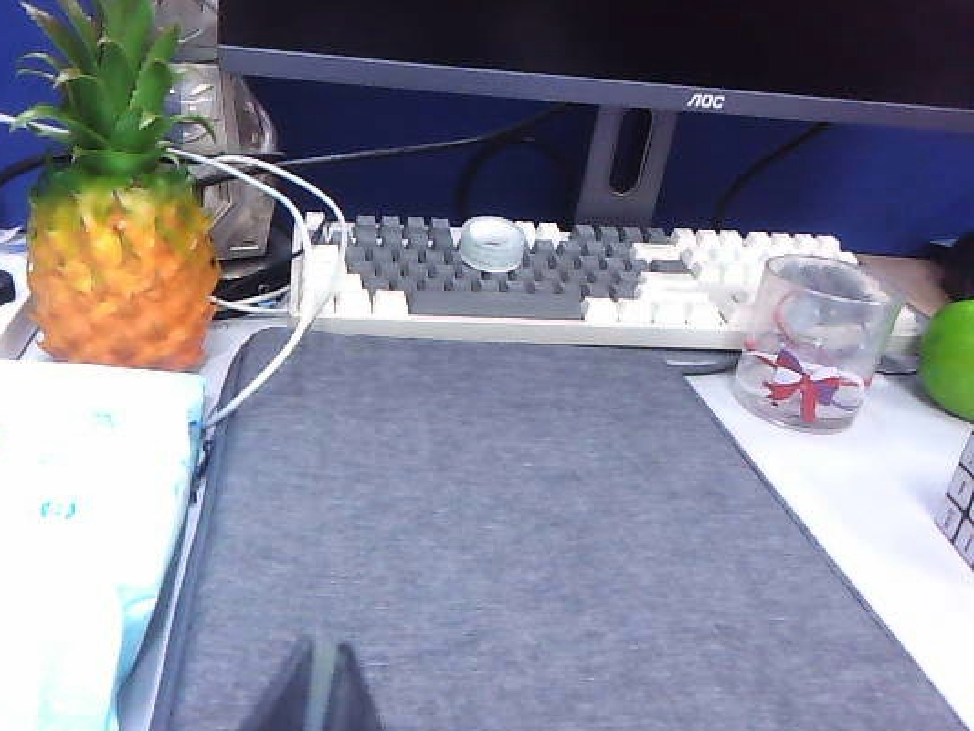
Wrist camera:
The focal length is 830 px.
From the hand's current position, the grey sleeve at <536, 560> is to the right.
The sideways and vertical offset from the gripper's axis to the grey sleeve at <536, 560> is 6 cm to the right and 17 cm down.
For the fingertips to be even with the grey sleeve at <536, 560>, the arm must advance 19 cm.
